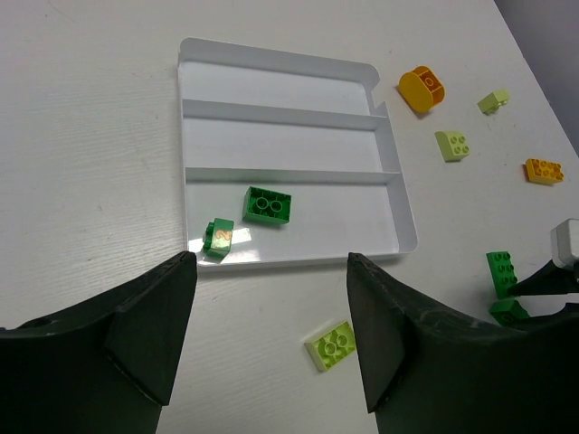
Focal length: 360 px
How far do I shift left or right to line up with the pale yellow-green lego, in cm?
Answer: Right by 5.5 cm
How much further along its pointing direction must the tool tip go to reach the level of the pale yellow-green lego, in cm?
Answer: About 5.0 cm
